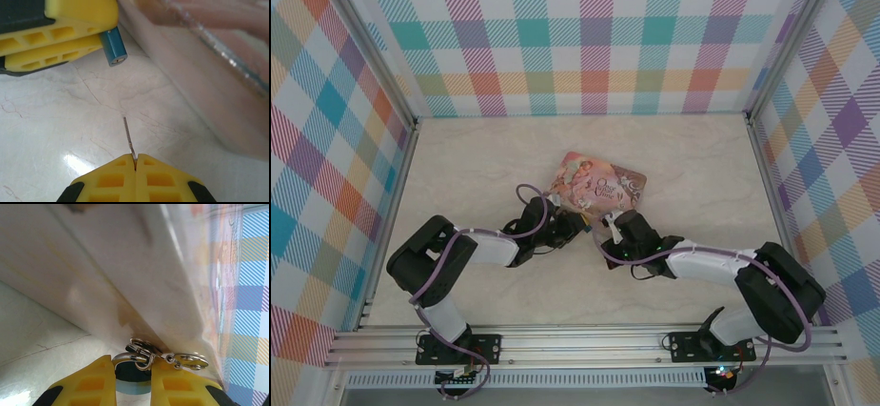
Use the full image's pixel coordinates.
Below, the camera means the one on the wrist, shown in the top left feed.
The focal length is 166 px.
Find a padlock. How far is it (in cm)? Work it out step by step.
Position in the image: (113, 48)
Endpoints: (108, 31), (119, 63)
Size in pixels = √((119 − 108)² + (63 − 31)²) = 34 px
Physical size ≈ 1.9 cm
Depth = focal length × physical size ÷ size in pixels = 166 × 1.9 ÷ 34 = 9.3 cm
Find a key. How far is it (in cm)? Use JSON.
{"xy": [128, 133], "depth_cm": 13.4}
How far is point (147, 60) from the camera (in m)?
0.142
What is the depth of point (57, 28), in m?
0.068
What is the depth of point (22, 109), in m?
0.168
